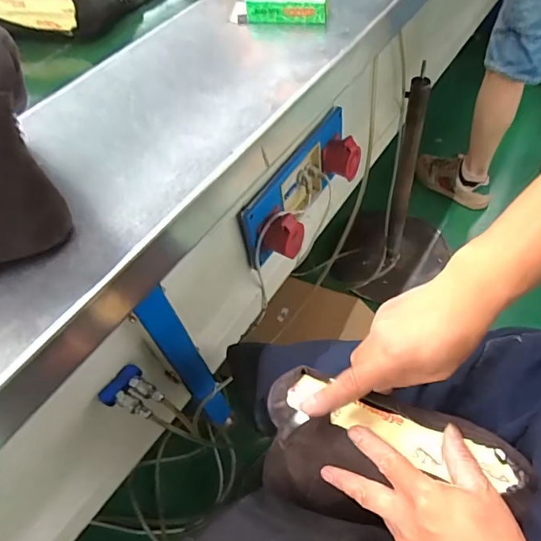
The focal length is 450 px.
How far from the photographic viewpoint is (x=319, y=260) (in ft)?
4.30

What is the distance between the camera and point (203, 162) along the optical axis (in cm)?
47.1

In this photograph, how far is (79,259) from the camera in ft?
1.34

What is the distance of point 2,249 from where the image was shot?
0.40 metres

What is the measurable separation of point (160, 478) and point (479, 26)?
165.3 cm

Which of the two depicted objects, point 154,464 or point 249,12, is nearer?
point 249,12

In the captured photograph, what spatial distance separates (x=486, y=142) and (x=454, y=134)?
0.39m

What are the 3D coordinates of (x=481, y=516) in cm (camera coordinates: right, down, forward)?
(14.9, 17.4, 28.5)

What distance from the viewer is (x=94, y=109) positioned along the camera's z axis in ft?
1.74

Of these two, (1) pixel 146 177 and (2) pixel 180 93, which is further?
(2) pixel 180 93

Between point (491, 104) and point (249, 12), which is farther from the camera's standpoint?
point (491, 104)

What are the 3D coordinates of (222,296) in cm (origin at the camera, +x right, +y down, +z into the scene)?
(-8.5, 5.5, 87.5)

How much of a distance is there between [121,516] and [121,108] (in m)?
0.80

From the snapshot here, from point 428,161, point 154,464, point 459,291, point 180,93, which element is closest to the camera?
point 459,291

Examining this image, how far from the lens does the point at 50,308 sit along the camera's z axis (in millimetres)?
381

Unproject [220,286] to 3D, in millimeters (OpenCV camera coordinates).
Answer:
(-87, 35, 869)

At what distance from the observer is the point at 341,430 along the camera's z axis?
0.39 metres

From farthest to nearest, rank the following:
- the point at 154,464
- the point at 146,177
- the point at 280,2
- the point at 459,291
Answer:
the point at 154,464 > the point at 280,2 > the point at 146,177 > the point at 459,291

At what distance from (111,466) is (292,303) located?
1.868 ft

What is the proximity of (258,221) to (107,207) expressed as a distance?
0.41 metres

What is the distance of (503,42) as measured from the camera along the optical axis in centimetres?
97.4

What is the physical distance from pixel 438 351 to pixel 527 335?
198 millimetres

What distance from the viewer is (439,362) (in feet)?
1.08
